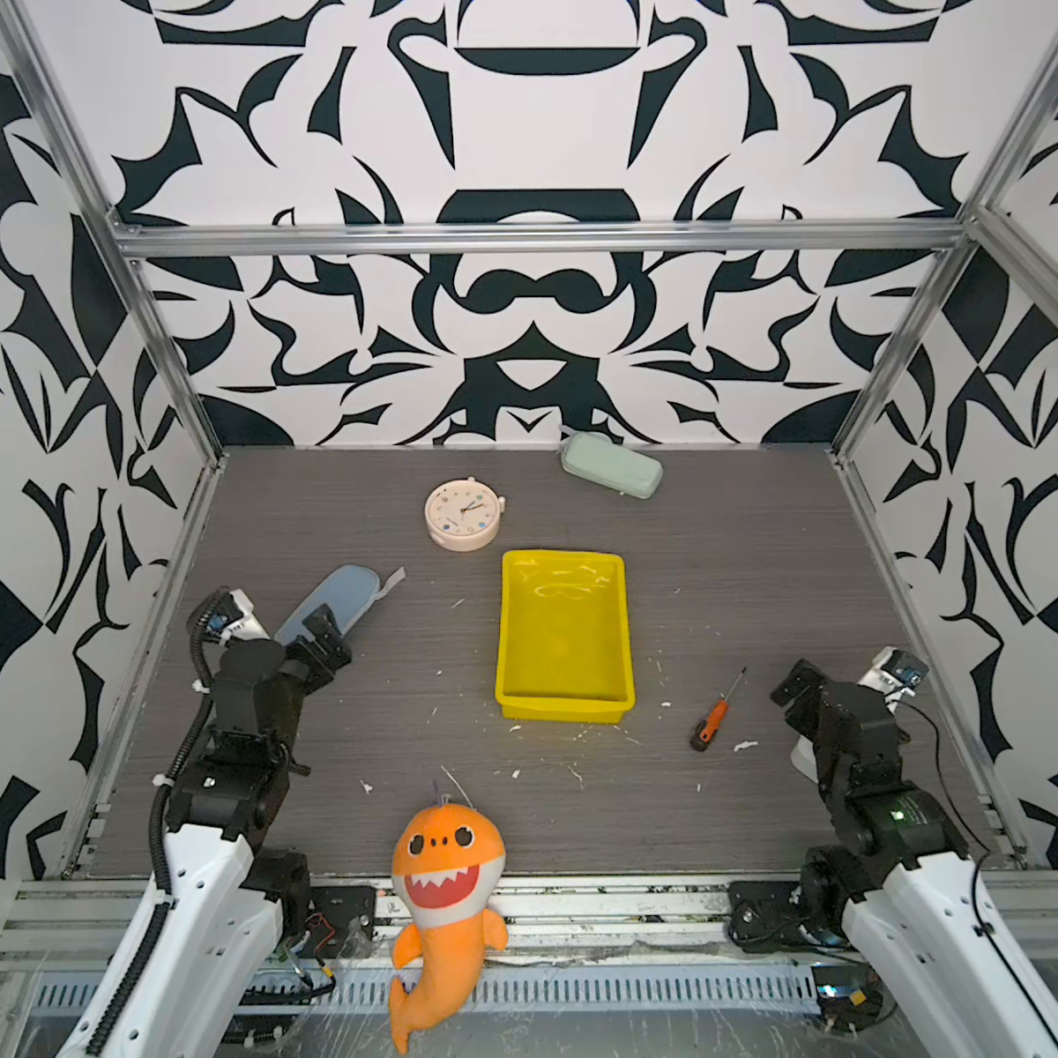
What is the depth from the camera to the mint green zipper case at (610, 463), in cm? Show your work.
Actual span ≈ 19.4 cm
Edge pixels: (561, 442), (660, 484)
Span in pixels = √((660 − 561)² + (484 − 442)²) = 108 px
Focal length ≈ 670 px
Distance from the camera = focal length × actual span ÷ span in pixels = 670 × 19.4 ÷ 108 = 120.4 cm
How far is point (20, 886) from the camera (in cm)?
78.2
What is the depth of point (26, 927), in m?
0.76
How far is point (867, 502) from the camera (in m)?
1.22
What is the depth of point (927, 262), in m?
1.00
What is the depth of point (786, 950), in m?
0.73
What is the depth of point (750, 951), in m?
0.73
